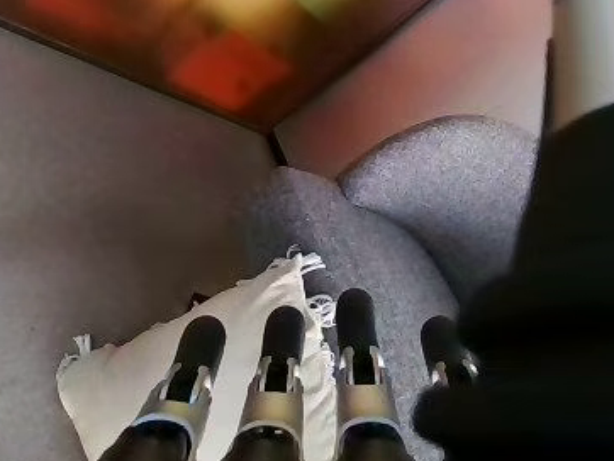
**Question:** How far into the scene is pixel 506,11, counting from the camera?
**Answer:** 54.2 in

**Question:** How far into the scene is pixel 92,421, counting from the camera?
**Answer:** 28.7 in

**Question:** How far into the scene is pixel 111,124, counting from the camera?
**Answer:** 45.4 in

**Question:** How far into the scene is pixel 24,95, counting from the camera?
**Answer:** 39.4 in

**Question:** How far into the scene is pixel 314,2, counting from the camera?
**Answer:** 53.5 in

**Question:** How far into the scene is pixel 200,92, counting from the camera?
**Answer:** 58.7 in

